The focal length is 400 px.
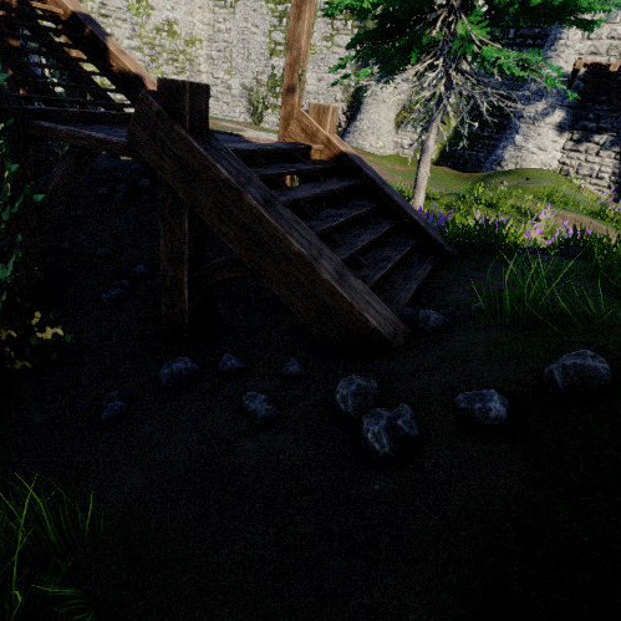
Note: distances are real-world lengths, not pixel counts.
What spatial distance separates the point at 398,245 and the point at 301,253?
94.1 inches

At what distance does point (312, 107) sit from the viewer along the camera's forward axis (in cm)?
583

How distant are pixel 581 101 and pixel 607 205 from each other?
29.7 ft

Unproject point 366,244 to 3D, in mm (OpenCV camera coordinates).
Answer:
(636, -767, 4626)

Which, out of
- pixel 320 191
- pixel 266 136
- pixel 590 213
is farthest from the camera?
pixel 266 136

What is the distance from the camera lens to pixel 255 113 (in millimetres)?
31127

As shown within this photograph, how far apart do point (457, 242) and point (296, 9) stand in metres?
4.79

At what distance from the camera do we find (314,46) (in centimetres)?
2775

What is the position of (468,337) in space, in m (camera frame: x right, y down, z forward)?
(1.17, 0.20, 3.04)

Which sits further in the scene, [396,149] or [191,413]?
[396,149]

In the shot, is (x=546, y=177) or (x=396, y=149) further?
(x=396, y=149)

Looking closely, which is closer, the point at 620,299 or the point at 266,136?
the point at 620,299

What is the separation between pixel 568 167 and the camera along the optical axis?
2160 centimetres

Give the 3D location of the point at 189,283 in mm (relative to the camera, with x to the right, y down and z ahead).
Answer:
(-1268, -289, 4097)

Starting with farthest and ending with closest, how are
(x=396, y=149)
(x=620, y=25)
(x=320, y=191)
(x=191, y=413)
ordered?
(x=396, y=149), (x=620, y=25), (x=320, y=191), (x=191, y=413)

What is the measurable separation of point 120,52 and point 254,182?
5870mm

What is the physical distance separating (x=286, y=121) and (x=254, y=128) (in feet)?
74.1

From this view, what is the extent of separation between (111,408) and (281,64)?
32.2 m

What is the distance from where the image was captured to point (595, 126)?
20852 millimetres

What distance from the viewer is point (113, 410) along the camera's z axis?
3140mm

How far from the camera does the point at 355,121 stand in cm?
2756

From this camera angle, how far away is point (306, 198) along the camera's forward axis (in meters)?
4.37

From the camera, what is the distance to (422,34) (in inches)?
332
